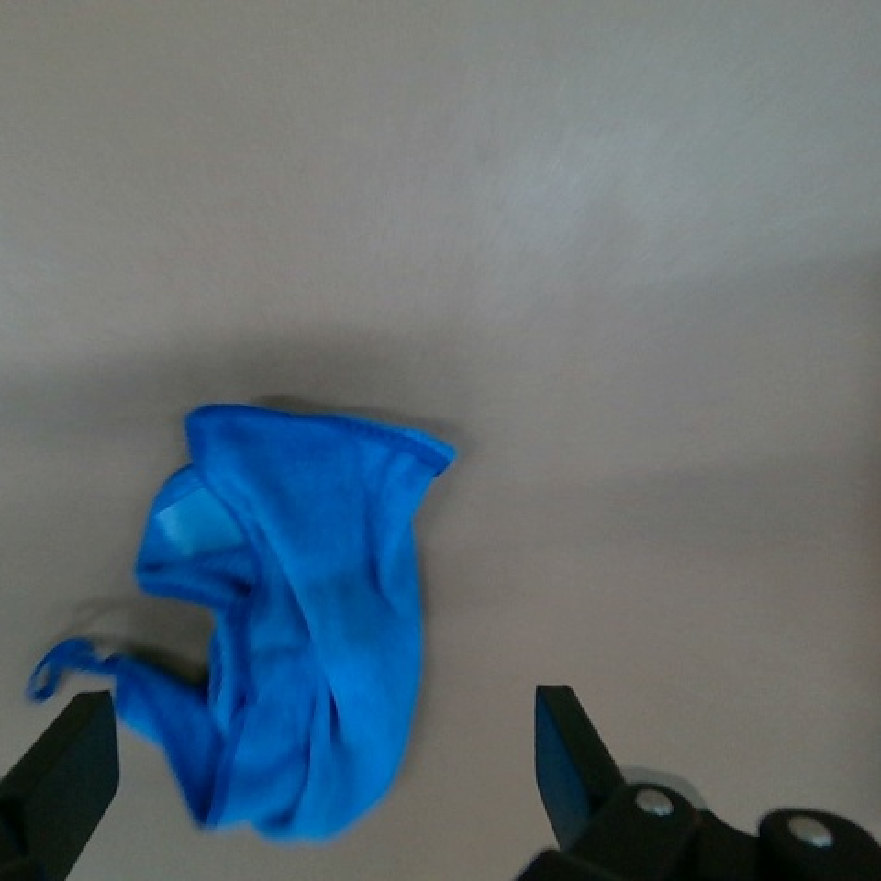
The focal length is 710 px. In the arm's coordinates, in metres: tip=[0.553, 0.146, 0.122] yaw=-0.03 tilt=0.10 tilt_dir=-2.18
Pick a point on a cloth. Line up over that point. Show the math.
Cloth: at (285, 527)
Going straight down, the gripper lands at: (357, 549)
Gap right in the picture ≈ -0.025 m
Gap up in the picture ≈ 0.011 m
Picture right, in the arm's axes = (cos(yaw), sin(yaw)) = (cos(-0.03), sin(-0.03)) = (1.000, -0.030)
Picture up, in the arm's axes = (-sin(yaw), cos(yaw)) = (0.030, 1.000)
Move = gap right · picture right + gap up · picture up = -0.025 · (1.000, -0.030) + 0.011 · (0.030, 1.000) = (-0.025, 0.012) m
Target = tip + move = (0.553, 0.146) + (-0.025, 0.012) = (0.528, 0.158) m
Length of the move = √((-0.025)² + 0.012²) = 0.028 m
Already lined up (within 0.02 m)? 0.028 ≥ 0.02, so no
